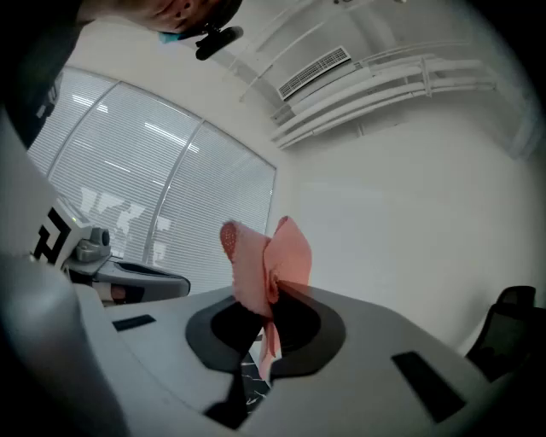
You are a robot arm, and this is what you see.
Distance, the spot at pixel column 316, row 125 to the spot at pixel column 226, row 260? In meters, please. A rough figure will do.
The Euclidean distance from the spot at pixel column 316, row 125 to the spot at pixel column 226, row 260 measures 1.7 m.
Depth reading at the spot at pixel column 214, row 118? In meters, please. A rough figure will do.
The depth of the spot at pixel column 214, row 118 is 1.1 m.
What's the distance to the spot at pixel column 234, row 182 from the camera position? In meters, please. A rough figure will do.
Judging by eye, the spot at pixel column 234, row 182 is 1.3 m from the camera.
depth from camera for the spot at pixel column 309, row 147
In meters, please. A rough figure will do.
Looking through the camera, the spot at pixel column 309, row 147 is about 1.7 m away.
